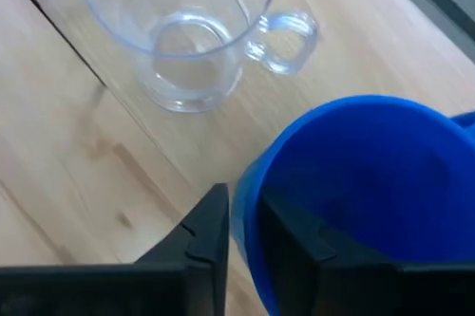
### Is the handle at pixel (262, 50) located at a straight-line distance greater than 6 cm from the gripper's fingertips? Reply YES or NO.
YES.

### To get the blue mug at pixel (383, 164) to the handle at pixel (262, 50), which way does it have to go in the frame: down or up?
Up.

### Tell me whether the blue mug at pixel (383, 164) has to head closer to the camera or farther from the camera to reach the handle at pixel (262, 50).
Farther.

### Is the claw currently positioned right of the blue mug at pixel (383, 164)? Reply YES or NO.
NO.

